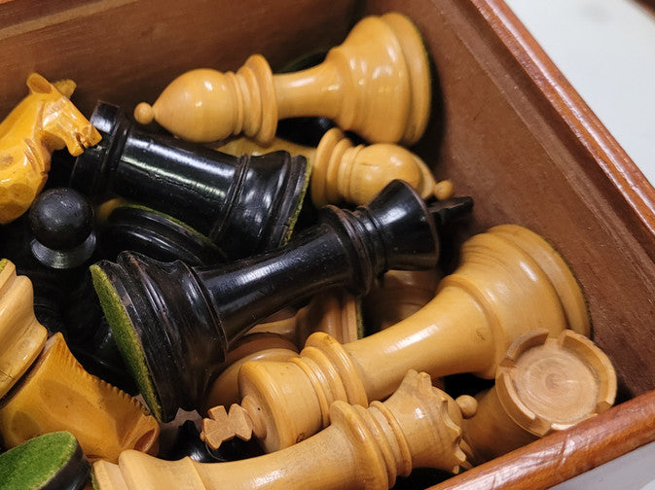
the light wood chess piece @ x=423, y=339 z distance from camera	273mm.
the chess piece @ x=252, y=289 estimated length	85mm.
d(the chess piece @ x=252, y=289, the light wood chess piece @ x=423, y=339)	40mm.
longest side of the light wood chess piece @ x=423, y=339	87mm.
